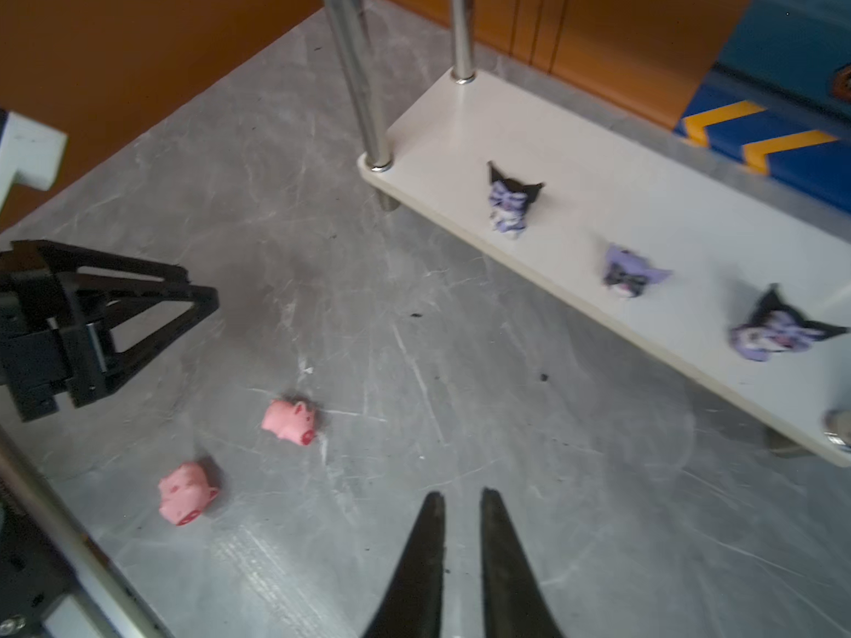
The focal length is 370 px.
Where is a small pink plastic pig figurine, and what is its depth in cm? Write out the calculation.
Location: (187, 493)
Endpoints: (169, 475), (199, 514)
Apparent span = sqrt((199 - 169)^2 + (514 - 475)^2) = 49 px
Real span: about 4.1 cm
Depth = focal length * real span / apparent span = 370 * 4.1 / 49 = 31.0 cm
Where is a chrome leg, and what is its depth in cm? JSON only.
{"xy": [344, 4], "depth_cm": 26.0}
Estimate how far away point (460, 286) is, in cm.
40.4
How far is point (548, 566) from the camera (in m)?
0.300
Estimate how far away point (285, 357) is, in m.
0.368
